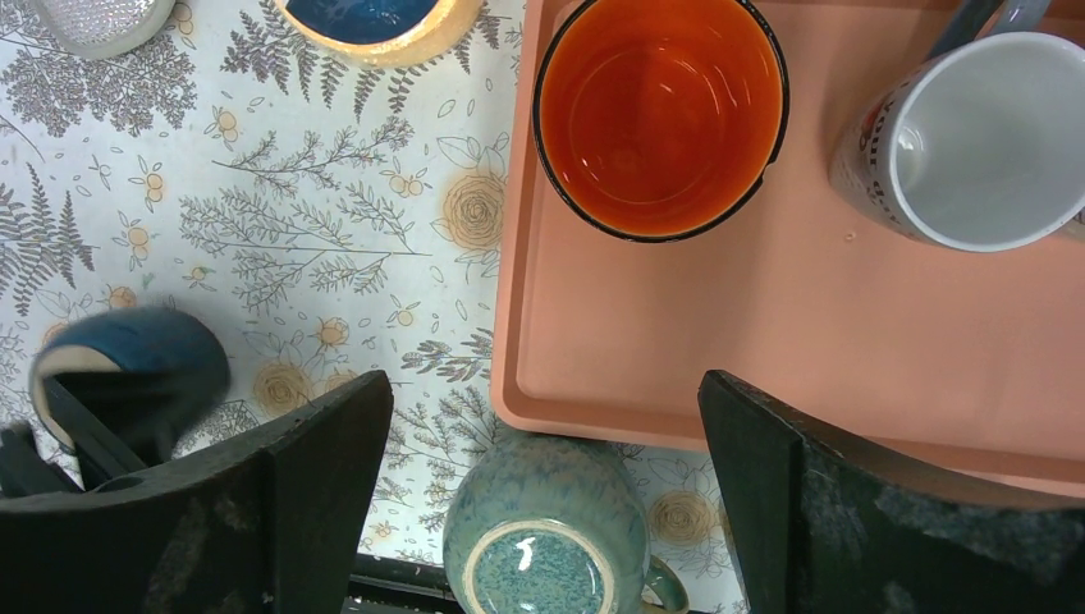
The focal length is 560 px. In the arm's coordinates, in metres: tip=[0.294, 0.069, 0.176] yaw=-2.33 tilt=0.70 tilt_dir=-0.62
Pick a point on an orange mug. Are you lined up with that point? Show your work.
Orange mug: at (660, 83)
Going straight down, the gripper lands at: (582, 296)
Error right in the picture ≈ 0.038 m
Error up in the picture ≈ 0.105 m
Picture right, in the arm's axes = (cos(yaw), sin(yaw)) = (cos(-2.33), sin(-2.33)) = (-0.688, -0.725)
Picture up, in the arm's axes = (-sin(yaw), cos(yaw)) = (0.725, -0.688)
Move = error right × picture right + error up × picture up = 0.038 × (-0.688, -0.725) + 0.105 × (0.725, -0.688) = (0.050, -0.100) m
Target = tip + move = (0.294, 0.069) + (0.050, -0.100) = (0.344, -0.031) m
Distance to move = √(0.050² + (-0.100)²) = 0.112 m
Lined up (within 0.02 m)? 0.112 ≥ 0.02, so no
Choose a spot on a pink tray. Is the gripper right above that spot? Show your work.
Pink tray: at (914, 339)
Going straight down, the gripper lands at: (582, 296)
Error right in the picture ≈ 0.171 m
Error up in the picture ≈ -0.021 m
Picture right, in the arm's axes = (cos(yaw), sin(yaw)) = (cos(-2.33), sin(-2.33)) = (-0.688, -0.725)
Picture up, in the arm's axes = (-sin(yaw), cos(yaw)) = (0.725, -0.688)
Move = error right × picture right + error up × picture up = 0.171 × (-0.688, -0.725) + (-0.021) × (0.725, -0.688) = (-0.133, -0.110) m
Target = tip + move = (0.294, 0.069) + (-0.133, -0.110) = (0.161, -0.041) m
Distance to move = √((-0.133)² + (-0.110)²) = 0.173 m
Lined up (within 0.02 m)? 0.173 ≥ 0.02, so no
